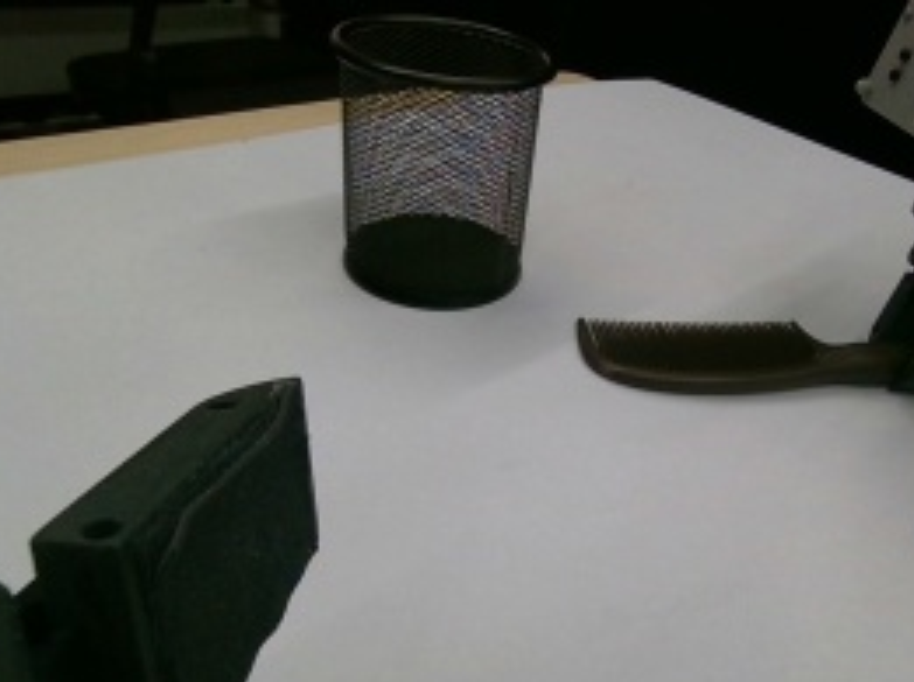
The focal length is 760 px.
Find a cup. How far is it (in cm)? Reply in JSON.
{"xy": [446, 78], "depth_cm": 27.2}
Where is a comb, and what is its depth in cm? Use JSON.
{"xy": [747, 358], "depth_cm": 32.9}
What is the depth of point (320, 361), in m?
0.29
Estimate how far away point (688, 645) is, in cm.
22.0
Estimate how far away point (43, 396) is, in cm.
25.7
